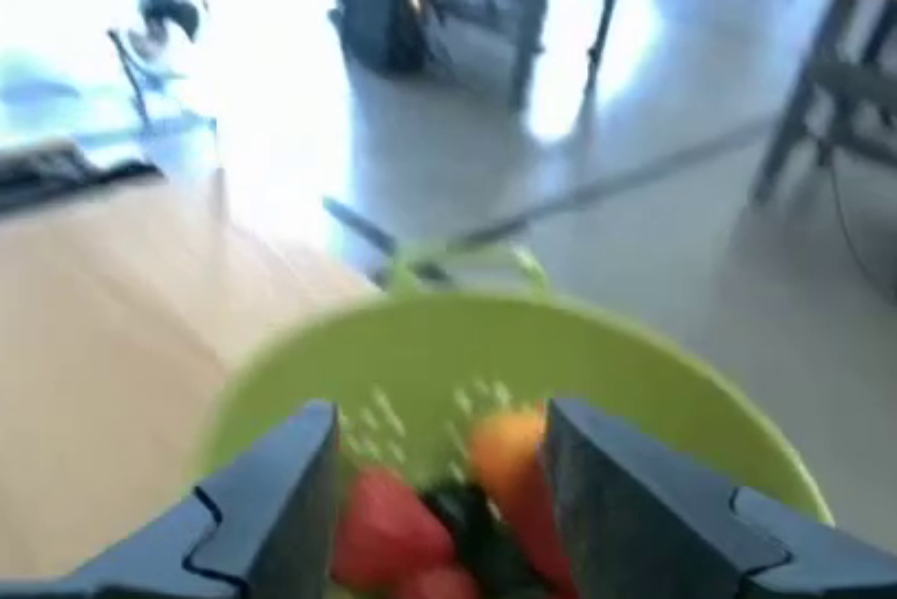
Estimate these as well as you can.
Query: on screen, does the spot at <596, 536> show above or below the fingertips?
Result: below
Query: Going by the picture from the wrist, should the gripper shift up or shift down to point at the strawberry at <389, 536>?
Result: down
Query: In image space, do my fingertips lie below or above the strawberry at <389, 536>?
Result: above
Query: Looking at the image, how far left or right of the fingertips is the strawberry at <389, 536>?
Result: left: 0.9 centimetres
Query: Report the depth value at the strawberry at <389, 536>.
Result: approx. 19.1 centimetres
